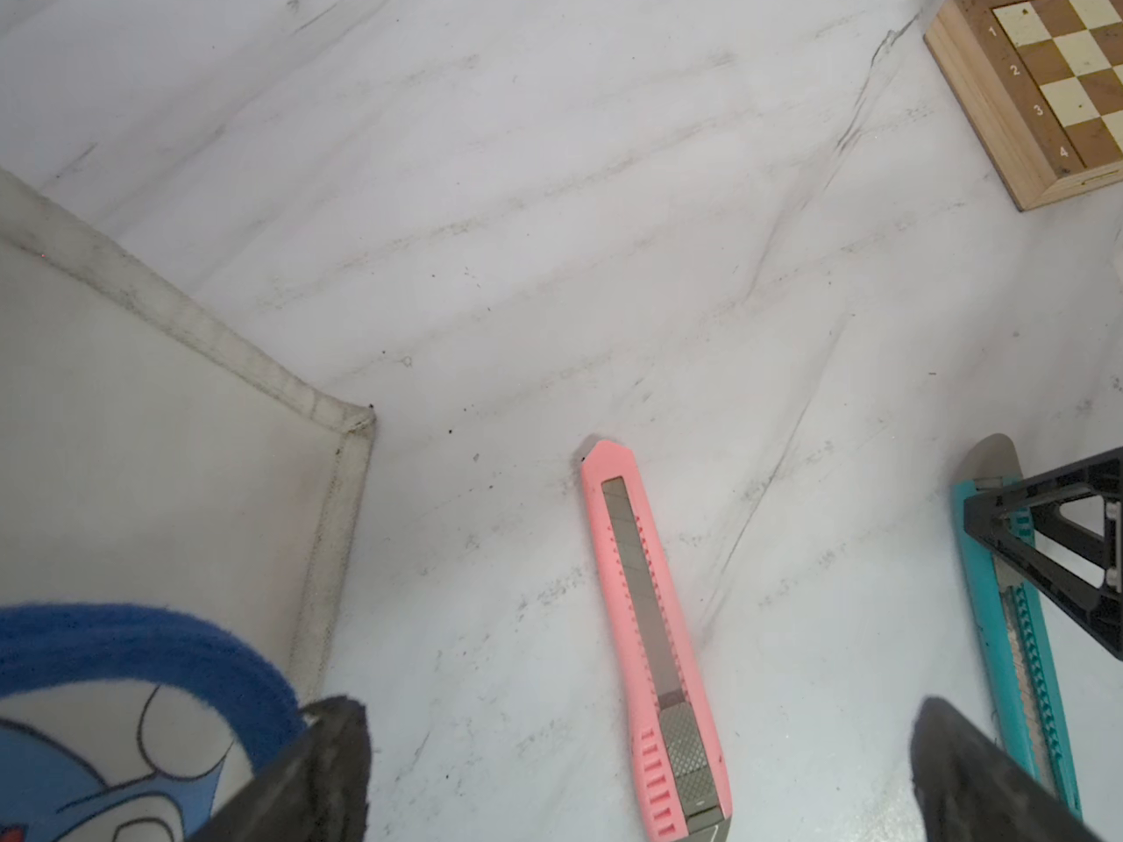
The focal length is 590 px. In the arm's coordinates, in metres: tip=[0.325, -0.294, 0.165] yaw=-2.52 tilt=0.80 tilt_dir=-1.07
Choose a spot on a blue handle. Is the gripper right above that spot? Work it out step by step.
Blue handle: pixel (39, 654)
Where the gripper would land: (597, 663)
Gap right in the image ≈ -0.095 m
Gap up in the image ≈ 0.012 m
Image right, in the arm's axes = (cos(yaw), sin(yaw)) = (cos(-2.52), sin(-2.52)) = (-0.813, -0.582)
Image up, in the arm's axes = (-sin(yaw), cos(yaw)) = (0.582, -0.813)
Move = gap right × image right + gap up × image up = -0.095 × (-0.813, -0.582) + 0.012 × (0.582, -0.813) = (0.084, 0.046) m
Goal = tip + move = (0.325, -0.294) + (0.084, 0.046) = (0.409, -0.248) m
Distance to move = √(0.084² + 0.046²) = 0.096 m
Lined up (within 0.02 m)? 0.096 ≥ 0.02, so no
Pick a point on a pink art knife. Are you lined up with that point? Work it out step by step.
Pink art knife: pixel (653, 645)
Where the gripper would land: (597, 663)
Gap right in the image ≈ 0.021 m
Gap up in the image ≈ 0.007 m
Image right, in the arm's axes = (cos(yaw), sin(yaw)) = (cos(-2.52), sin(-2.52)) = (-0.813, -0.582)
Image up, in the arm's axes = (-sin(yaw), cos(yaw)) = (0.582, -0.813)
Move = gap right × image right + gap up × image up = 0.021 × (-0.813, -0.582) + 0.007 × (0.582, -0.813) = (-0.013, -0.018) m
Goal = tip + move = (0.325, -0.294) + (-0.013, -0.018) = (0.312, -0.312) m
Distance to move = √((-0.013)² + (-0.018)²) = 0.022 m
Lined up (within 0.02 m)? 0.022 ≥ 0.02, so no
